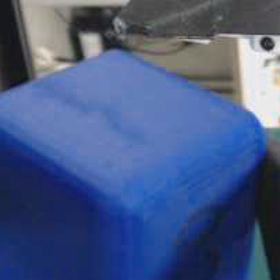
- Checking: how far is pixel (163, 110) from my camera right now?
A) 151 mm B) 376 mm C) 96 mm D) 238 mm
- A
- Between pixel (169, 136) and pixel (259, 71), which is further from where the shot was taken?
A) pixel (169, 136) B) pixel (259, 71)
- B
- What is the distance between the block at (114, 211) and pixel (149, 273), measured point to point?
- 14 mm
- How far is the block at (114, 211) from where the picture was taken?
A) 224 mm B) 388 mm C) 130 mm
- C
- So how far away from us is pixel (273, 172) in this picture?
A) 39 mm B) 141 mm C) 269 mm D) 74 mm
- B
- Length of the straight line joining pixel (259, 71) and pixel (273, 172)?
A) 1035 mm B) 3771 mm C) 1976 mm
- C
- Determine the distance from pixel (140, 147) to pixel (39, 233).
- 22 mm
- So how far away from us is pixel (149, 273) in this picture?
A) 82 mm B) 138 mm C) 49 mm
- B
